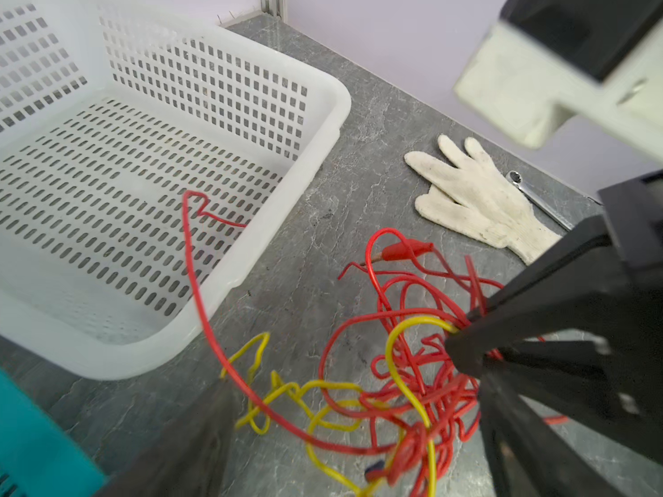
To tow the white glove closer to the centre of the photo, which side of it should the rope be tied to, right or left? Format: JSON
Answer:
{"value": "left"}
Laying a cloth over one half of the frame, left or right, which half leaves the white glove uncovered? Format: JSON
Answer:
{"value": "left"}
